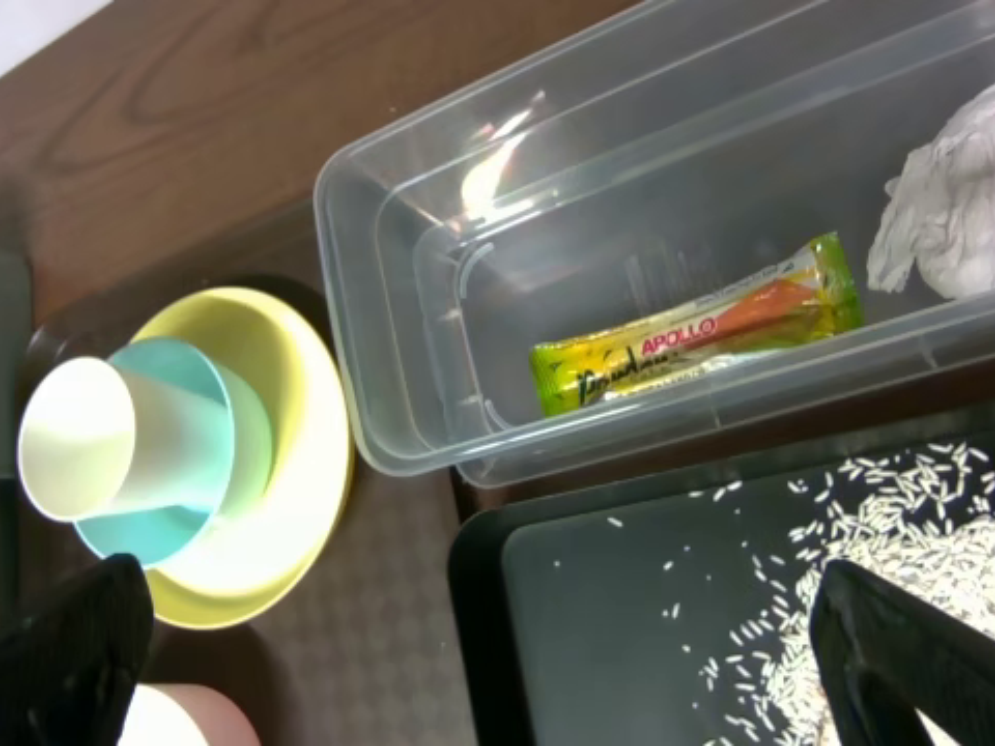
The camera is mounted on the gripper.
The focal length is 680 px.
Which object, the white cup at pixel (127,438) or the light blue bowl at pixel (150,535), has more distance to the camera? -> light blue bowl
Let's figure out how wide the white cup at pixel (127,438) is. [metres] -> 0.064
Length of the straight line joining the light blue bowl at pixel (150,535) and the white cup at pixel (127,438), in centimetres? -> 8.1
